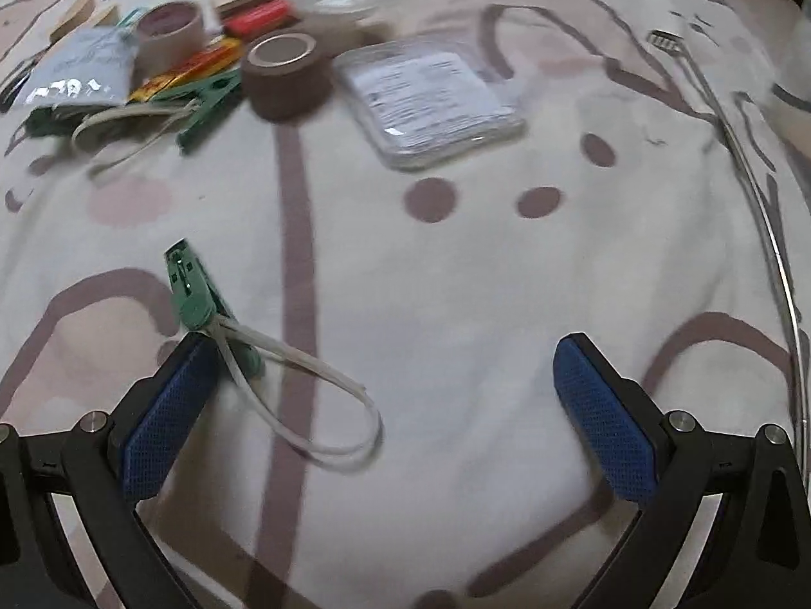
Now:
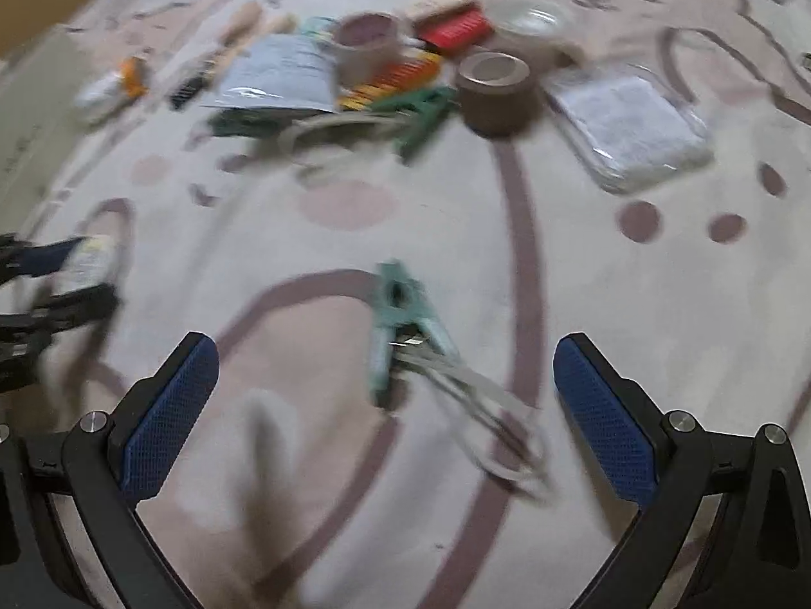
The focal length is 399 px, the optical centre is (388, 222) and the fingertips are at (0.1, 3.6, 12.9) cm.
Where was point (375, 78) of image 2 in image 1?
[173, 68]
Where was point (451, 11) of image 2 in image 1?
out of view
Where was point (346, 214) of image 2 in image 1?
[127, 211]
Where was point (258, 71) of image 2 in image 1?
[64, 67]
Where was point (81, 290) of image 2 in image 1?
out of view
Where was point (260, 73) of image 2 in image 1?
[66, 69]
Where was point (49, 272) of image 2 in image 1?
out of view
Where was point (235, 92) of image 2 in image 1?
[43, 90]
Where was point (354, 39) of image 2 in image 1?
[157, 29]
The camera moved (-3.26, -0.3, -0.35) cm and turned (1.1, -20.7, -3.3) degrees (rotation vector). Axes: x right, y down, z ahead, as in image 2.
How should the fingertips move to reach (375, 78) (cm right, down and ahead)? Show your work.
In image 1: (173, 68)
Lens distortion: too large to triangulate
Estimated depth ≈ 21.2 cm
Right of the camera ≈ -0.7 cm
Down from the camera ≈ -8.0 cm
Offset = (right, down, depth) − fingertips = (-0.7, -8.0, 21.2) − (0.1, 3.6, 12.9) = (-0.8, -11.6, 8.3) cm
Between the fingers? no
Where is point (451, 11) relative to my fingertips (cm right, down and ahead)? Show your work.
In image 1: out of view, so can't triangulate
Estimated depth ≈ 24.0 cm
Right of the camera ≈ 4.3 cm
Down from the camera ≈ -14.3 cm
Offset = (right, down, depth) − fingertips = (4.3, -14.3, 24.0) − (0.1, 3.6, 12.9) = (4.2, -17.9, 11.1) cm
Between the fingers? no
